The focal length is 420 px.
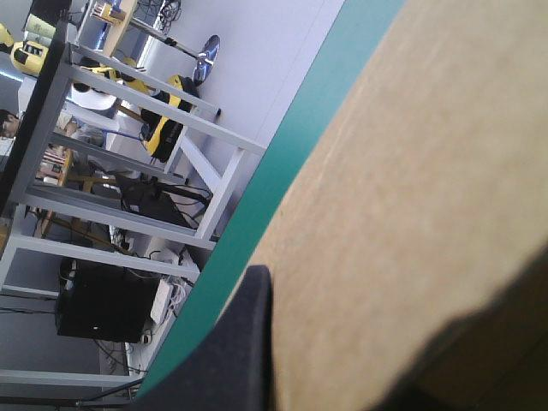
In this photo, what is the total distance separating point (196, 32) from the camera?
4345 millimetres

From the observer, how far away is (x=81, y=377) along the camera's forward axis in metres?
2.343

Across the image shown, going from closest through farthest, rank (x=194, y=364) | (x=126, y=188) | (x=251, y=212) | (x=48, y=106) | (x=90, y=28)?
1. (x=194, y=364)
2. (x=251, y=212)
3. (x=48, y=106)
4. (x=126, y=188)
5. (x=90, y=28)

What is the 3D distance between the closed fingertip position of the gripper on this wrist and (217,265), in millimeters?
491

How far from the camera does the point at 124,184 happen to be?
2594 mm

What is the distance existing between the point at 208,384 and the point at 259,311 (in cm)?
2.6

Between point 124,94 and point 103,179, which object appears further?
point 103,179

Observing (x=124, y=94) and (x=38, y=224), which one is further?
(x=38, y=224)

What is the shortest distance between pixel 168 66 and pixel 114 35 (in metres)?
1.229

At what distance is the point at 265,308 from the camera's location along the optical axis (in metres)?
0.092

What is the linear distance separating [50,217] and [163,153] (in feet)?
3.229

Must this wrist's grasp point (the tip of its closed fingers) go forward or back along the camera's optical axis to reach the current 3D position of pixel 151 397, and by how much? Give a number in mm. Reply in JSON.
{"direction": "back", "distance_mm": 58}

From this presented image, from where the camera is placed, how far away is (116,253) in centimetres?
212.9

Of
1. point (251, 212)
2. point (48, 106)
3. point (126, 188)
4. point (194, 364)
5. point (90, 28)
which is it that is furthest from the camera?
point (90, 28)

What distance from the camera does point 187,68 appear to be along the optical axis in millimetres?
4112

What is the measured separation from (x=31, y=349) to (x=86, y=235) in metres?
0.792

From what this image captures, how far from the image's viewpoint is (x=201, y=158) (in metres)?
2.816

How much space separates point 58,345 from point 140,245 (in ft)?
2.605

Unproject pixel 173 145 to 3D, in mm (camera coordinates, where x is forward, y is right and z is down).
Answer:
(3529, -810, -319)

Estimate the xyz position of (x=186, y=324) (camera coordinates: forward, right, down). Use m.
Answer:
(0.618, -0.123, 0.203)

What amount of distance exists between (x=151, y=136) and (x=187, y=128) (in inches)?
18.93

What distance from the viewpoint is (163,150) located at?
356.2cm

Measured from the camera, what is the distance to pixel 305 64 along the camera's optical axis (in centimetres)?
235.4

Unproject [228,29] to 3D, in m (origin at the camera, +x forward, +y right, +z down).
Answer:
(3.597, -0.359, -1.311)

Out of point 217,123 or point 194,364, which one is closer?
point 194,364

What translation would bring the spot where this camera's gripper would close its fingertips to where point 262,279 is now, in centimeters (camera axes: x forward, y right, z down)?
(-1.5, -0.4, -0.8)

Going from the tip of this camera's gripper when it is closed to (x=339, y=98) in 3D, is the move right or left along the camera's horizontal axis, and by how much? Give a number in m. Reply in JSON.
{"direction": "right", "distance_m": 0.075}
